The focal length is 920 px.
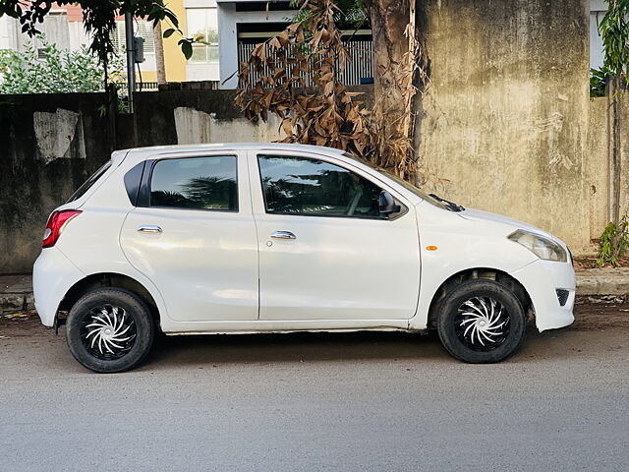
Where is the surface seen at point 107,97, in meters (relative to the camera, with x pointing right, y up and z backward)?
(-2.47, 1.65, -10.94)

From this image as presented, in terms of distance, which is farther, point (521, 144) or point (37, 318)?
point (521, 144)

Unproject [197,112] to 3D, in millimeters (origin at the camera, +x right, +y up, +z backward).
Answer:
(-1410, 1480, -11000)

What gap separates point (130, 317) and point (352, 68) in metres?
12.0

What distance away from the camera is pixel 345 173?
7.09m

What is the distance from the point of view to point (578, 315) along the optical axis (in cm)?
890

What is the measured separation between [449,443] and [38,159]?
24.2 feet

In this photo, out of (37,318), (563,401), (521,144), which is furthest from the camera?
(521,144)

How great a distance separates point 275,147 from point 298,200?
45cm

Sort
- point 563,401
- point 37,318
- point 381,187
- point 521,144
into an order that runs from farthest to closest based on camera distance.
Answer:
1. point 521,144
2. point 37,318
3. point 381,187
4. point 563,401

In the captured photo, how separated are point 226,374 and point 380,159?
4346 millimetres

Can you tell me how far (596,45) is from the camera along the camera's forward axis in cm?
2411

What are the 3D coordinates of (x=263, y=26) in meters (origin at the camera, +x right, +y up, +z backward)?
(-1.29, 5.35, -23.38)

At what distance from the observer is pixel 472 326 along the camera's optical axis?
272 inches

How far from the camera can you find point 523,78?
10922 mm

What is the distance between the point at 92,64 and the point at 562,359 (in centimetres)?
941

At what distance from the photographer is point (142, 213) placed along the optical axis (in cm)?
692

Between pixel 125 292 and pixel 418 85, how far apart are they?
5347 millimetres

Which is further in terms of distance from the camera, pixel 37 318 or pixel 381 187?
pixel 37 318

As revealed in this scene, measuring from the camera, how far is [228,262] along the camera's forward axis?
6.84 metres

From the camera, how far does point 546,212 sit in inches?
437

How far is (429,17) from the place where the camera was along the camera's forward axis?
10.9 meters

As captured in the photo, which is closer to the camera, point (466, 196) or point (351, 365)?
point (351, 365)
